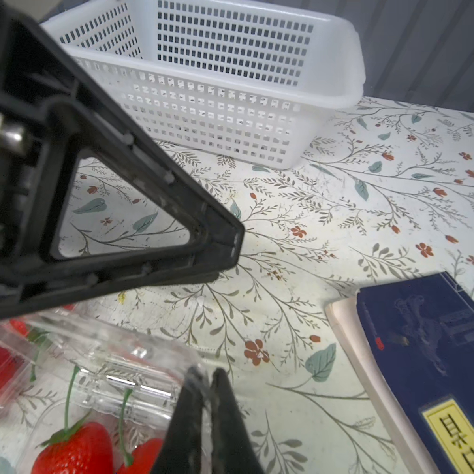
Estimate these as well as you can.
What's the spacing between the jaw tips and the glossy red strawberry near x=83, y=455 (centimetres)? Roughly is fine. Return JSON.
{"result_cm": 10}
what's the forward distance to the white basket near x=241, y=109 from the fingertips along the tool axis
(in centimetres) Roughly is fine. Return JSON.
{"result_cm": 22}
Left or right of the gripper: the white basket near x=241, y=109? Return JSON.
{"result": "right"}
